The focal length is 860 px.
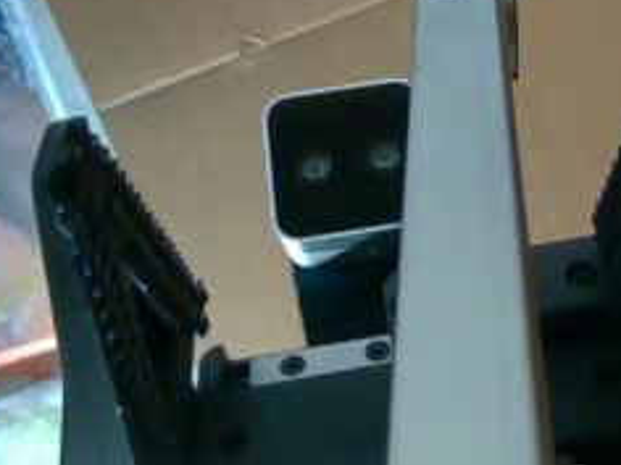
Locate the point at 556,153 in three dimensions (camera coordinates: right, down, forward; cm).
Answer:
(21.4, -6.9, 71.8)

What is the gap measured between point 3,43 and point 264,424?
72.1cm

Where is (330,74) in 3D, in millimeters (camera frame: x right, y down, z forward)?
(20, -137, 750)

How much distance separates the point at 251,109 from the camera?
77.3cm

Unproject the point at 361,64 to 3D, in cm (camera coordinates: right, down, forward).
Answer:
(4.7, -14.6, 74.2)

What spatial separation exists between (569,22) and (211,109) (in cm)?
32.2

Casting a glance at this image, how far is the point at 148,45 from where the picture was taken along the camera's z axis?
784 millimetres

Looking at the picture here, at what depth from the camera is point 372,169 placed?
8.53 inches

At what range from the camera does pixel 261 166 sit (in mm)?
780

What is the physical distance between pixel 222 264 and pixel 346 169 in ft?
1.961

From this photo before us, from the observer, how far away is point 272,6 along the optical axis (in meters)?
0.751

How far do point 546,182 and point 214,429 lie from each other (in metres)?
0.596

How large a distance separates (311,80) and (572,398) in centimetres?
61.1

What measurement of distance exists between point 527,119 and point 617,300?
1.889 feet

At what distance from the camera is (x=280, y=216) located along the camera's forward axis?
216 millimetres

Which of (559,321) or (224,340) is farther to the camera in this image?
(224,340)

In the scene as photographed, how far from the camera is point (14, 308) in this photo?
87.1cm

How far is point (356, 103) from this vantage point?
0.224 metres

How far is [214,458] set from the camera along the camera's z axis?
173mm
